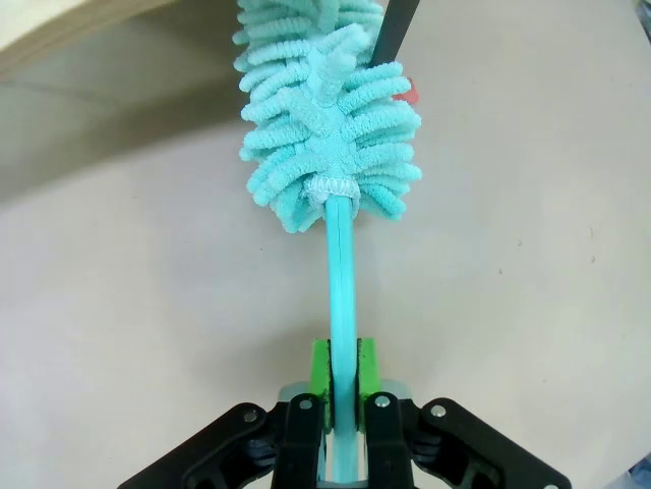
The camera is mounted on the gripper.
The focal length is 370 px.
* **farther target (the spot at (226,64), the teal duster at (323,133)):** spot at (226,64)
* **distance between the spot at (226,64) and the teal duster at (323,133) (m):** 0.144
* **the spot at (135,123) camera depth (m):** 0.235
